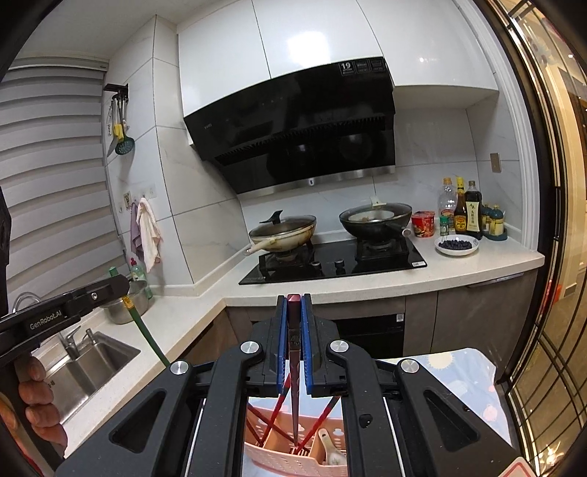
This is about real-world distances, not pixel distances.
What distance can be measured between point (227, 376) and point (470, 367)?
21.61 inches

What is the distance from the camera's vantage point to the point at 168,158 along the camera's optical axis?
0.805m

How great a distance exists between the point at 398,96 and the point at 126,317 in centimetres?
150.8

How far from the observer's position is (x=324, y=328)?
9.5 cm

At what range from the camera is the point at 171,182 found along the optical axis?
823mm

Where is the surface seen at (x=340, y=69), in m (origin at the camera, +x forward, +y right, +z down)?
(0.640, 0.167, -0.657)

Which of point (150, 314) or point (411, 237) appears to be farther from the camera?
point (411, 237)

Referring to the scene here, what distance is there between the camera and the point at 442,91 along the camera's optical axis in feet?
2.067

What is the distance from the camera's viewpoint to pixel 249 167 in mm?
1129

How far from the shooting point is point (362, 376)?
0.063 m

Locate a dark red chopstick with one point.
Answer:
(294, 389)

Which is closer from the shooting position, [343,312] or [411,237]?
[343,312]

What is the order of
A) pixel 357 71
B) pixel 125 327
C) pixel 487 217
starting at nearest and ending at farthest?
1. pixel 357 71
2. pixel 125 327
3. pixel 487 217

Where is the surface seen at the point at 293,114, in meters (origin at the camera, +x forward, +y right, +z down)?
(0.795, -0.006, -0.526)

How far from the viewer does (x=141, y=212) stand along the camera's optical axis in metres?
0.810

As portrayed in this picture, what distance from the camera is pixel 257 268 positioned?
1.084m

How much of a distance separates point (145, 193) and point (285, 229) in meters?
0.659

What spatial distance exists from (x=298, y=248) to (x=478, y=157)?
1.145 meters
